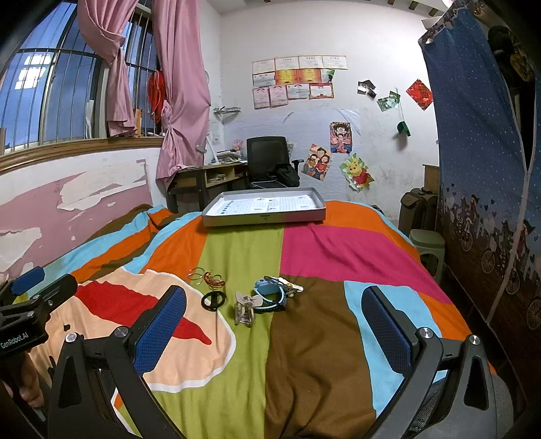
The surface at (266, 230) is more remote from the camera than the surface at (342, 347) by 11.5 inches.
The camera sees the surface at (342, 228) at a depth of 20.3 inches.
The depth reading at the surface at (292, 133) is 85.0 inches.
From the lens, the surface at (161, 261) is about 19.4 inches away.
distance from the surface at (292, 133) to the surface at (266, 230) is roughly 77.1 inches
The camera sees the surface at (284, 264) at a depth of 18.3 inches.
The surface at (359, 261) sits 17.1 inches from the camera.
